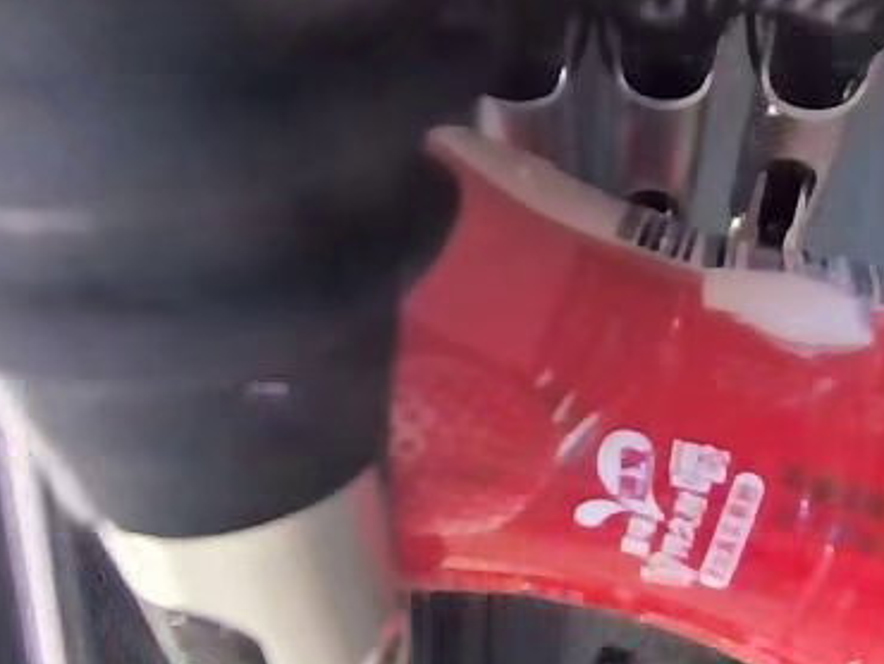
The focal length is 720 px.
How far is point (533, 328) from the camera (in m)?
0.09
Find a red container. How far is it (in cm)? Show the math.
Position in the image: (772, 466)
Edge pixels: (645, 620), (744, 271)
Size in the image = sqrt((744 - 645)^2 + (620 - 271)^2) = 363 px
True size: about 4.6 cm
Distance from the camera = focal length * true size / size in the image = 720 * 4.6 / 363 = 9.1 cm
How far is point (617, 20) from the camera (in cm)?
8.1
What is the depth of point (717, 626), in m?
0.09
